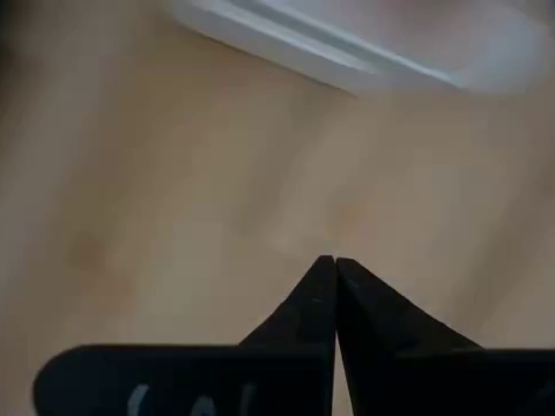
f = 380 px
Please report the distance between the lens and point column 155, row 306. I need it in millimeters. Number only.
179
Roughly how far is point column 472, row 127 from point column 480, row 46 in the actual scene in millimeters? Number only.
39
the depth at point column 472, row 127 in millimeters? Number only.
181
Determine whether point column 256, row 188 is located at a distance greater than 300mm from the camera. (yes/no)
No
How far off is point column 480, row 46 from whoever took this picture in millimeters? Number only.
176
